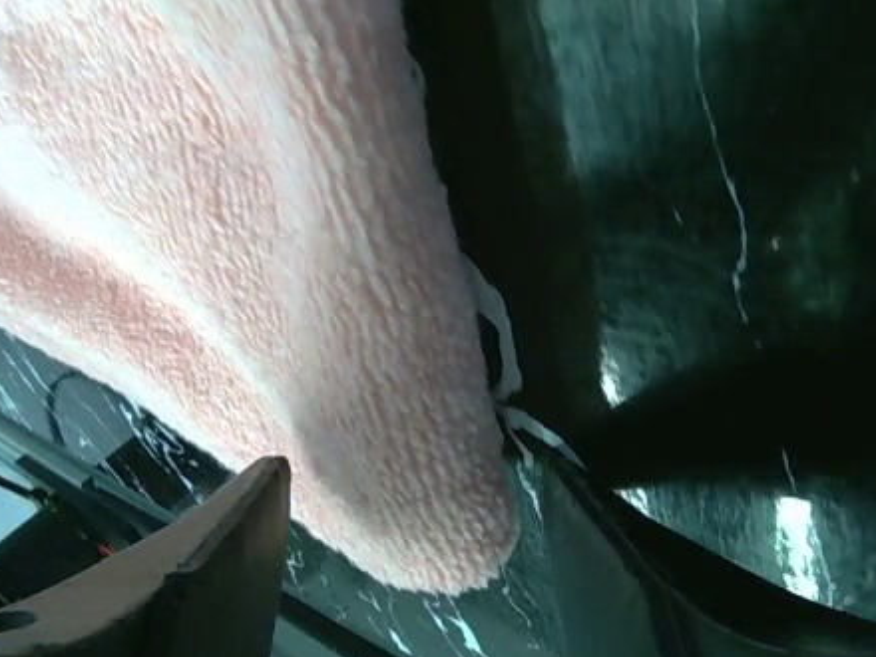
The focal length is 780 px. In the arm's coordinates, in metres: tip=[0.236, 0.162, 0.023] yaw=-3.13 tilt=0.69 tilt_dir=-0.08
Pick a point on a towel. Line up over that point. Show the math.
Towel: pixel (112, 120)
Spot straight below the gripper: (414, 474)
Gap right in the image ≈ -0.066 m
Gap up in the image ≈ 0.052 m
Image right, in the arm's axes = (cos(yaw), sin(yaw)) = (cos(-3.13), sin(-3.13)) = (-1.000, -0.012)
Image up, in the arm's axes = (-sin(yaw), cos(yaw)) = (0.012, -1.000)
Move = gap right × image right + gap up × image up = -0.066 × (-1.000, -0.012) + 0.052 × (0.012, -1.000) = (0.067, -0.051) m
Target = tip + move = (0.236, 0.162) + (0.067, -0.051) = (0.303, 0.111) m
Length of the move = √(0.067² + (-0.051)²) = 0.084 m
Already lined up (within 0.02 m)? 0.084 ≥ 0.02, so no
